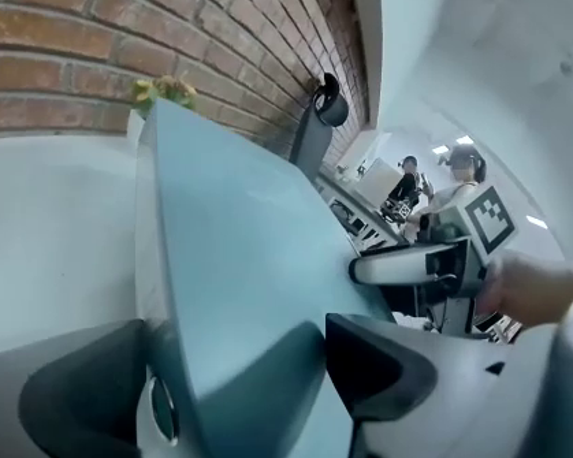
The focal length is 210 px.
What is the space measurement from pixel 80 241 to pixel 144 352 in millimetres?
158

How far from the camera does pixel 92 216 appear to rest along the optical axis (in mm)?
160

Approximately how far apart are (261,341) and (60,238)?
0.203m

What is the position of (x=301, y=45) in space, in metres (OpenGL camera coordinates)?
(0.076, 0.579, -0.532)

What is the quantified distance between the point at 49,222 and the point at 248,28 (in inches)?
20.96

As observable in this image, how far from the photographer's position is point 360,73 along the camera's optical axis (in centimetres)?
109.3

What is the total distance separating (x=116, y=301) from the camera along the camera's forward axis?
0.130 metres

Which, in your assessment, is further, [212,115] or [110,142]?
[212,115]

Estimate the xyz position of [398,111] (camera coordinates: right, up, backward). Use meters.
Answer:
(1.446, 1.415, -2.286)

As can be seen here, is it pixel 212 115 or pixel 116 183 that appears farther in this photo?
pixel 212 115

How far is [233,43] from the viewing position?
34.9 cm

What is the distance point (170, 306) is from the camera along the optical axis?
0.061 meters

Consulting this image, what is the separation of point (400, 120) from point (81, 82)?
118.82 inches

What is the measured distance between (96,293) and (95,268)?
2.5 centimetres

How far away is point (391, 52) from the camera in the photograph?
0.862m

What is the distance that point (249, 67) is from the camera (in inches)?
17.33

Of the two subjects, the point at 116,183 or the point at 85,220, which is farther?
the point at 116,183

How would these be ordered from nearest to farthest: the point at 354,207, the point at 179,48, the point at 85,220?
1. the point at 85,220
2. the point at 179,48
3. the point at 354,207

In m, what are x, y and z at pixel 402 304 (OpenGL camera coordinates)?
(0.142, -0.090, -0.238)

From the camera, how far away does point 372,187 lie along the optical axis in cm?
162.2

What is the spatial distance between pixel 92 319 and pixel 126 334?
0.340ft

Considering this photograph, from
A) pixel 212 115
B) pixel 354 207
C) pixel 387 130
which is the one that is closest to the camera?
pixel 212 115

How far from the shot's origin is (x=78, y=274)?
118 mm
